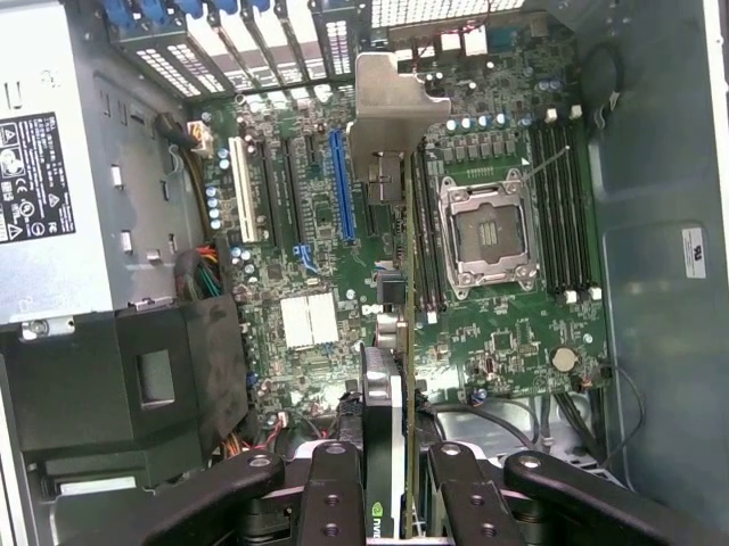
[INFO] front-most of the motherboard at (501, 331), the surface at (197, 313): The surface at (197, 313)
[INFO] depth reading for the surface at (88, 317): 23.7cm
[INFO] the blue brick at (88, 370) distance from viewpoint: Can't see any blue brick
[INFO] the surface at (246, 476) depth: 9.4cm
